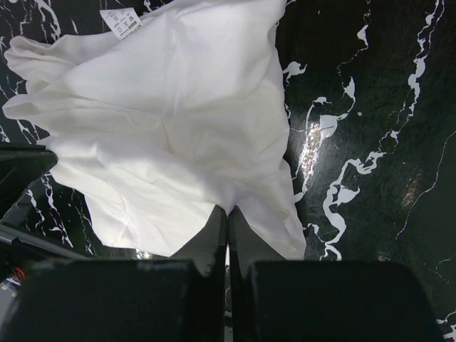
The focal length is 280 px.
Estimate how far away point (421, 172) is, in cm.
20.2
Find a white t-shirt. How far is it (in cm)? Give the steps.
Location: (171, 121)
Edges: (46, 145), (289, 125)
Apparent size = √((289 − 46)² + (145 − 125)²) = 244 px
Physical size ≈ 19.9 cm
Depth = focal length × physical size / apparent size = 280 × 19.9 / 244 = 22.8 cm
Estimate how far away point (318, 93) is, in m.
0.20
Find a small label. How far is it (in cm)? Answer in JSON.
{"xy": [122, 21], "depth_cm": 21.2}
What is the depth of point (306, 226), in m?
0.26
